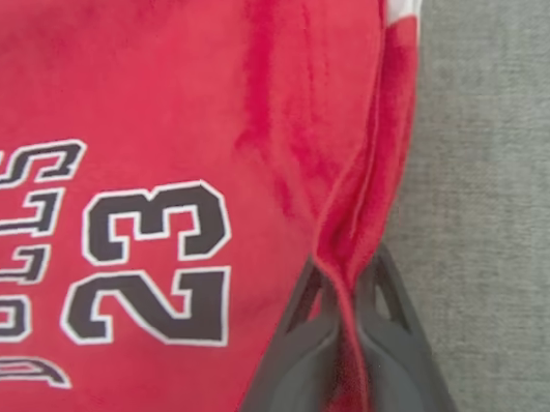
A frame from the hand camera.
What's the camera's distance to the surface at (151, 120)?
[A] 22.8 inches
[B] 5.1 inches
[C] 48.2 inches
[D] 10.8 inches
B
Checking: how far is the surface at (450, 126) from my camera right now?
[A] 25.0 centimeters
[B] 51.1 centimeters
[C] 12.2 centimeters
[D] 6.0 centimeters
C
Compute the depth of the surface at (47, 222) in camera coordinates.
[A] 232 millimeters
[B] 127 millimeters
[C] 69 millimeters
B
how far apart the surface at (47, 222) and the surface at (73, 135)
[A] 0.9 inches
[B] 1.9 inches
A
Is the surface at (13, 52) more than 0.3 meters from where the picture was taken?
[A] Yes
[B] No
B
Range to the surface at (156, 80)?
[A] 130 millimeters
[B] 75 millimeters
A
